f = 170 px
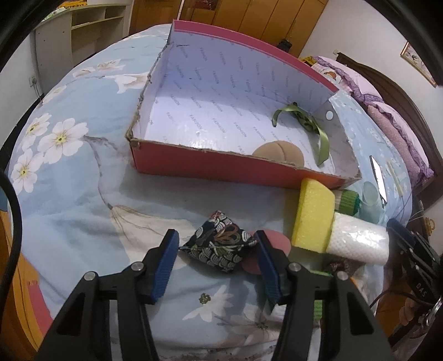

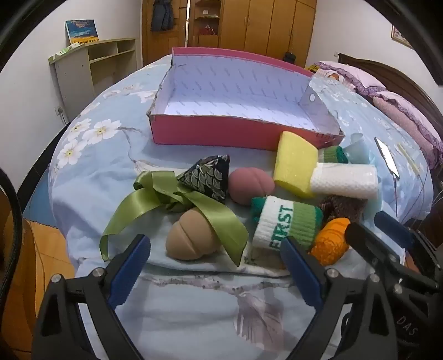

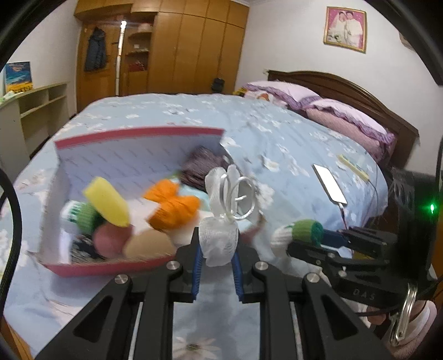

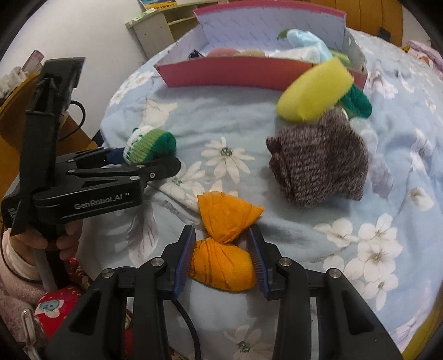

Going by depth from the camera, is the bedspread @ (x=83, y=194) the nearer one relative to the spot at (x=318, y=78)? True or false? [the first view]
true
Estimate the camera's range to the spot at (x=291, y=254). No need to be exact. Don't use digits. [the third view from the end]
ninety-three millimetres
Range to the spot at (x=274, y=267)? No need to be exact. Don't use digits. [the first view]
seventy-seven millimetres
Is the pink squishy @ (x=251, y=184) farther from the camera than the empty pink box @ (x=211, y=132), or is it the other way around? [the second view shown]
the empty pink box
